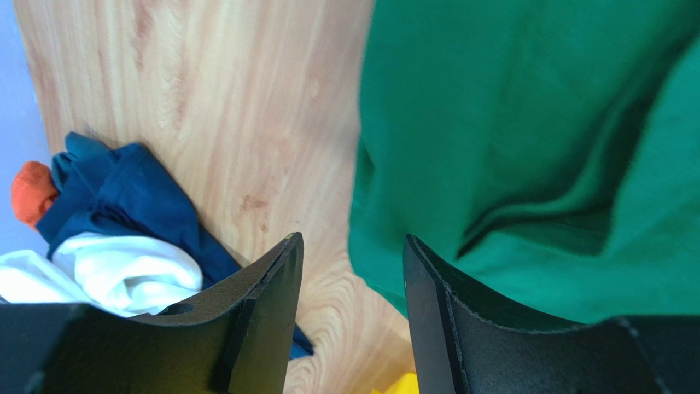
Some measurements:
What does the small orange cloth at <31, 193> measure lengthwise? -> 4.5 cm
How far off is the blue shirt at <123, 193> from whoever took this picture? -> 26.1 cm
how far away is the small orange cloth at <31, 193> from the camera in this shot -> 27.4 cm
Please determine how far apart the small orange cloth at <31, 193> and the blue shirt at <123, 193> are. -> 8.2 cm
